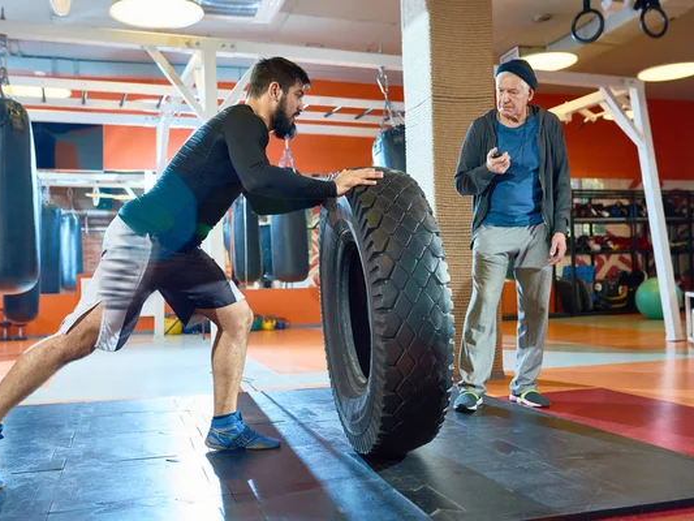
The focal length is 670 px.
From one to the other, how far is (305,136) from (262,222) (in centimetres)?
217

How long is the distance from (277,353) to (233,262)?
1.71 meters

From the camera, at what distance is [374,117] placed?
9070 millimetres

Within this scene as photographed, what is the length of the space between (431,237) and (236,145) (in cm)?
68

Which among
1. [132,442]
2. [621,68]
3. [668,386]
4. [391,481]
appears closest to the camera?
[391,481]

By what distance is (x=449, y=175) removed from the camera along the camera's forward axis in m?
4.03

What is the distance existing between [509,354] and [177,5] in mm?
3986

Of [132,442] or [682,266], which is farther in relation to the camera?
[682,266]

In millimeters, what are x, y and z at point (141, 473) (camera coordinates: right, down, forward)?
(-648, 671, 2091)

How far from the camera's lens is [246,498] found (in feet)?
6.01

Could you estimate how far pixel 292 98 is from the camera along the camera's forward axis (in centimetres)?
230

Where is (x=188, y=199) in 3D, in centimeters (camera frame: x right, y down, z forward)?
(-53, -20, 223)

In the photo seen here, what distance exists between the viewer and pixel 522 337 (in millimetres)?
3278

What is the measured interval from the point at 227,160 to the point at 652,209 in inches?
221

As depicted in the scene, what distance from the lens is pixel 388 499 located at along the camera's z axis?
5.82 ft

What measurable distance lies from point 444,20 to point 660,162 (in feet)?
30.9

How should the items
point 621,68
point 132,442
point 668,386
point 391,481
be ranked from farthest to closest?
point 621,68 → point 668,386 → point 132,442 → point 391,481

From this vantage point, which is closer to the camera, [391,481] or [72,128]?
[391,481]

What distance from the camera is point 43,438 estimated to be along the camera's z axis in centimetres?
257

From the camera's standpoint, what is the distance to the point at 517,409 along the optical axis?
2984 millimetres

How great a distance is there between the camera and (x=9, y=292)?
14.2ft

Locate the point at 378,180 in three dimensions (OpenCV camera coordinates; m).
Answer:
(0.10, -0.26, 2.14)
